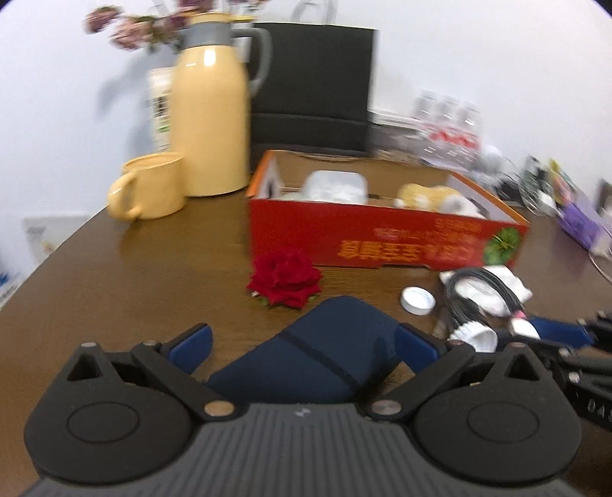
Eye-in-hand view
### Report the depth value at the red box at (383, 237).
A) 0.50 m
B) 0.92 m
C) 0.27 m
C) 0.27 m

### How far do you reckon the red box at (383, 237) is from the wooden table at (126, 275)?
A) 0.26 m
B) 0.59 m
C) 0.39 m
A) 0.26 m

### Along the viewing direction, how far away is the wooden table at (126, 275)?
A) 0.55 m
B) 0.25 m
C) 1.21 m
B) 0.25 m

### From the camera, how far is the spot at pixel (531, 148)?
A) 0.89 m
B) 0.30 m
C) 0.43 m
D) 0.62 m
D) 0.62 m

